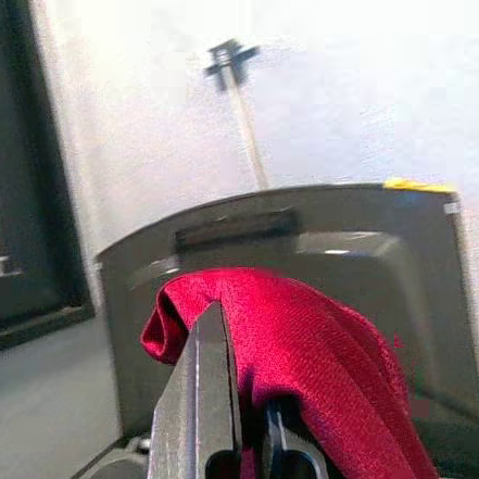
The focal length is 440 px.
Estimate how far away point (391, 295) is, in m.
0.405
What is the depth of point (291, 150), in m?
0.577
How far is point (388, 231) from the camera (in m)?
0.406
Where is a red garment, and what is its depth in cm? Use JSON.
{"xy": [305, 347], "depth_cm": 7.9}
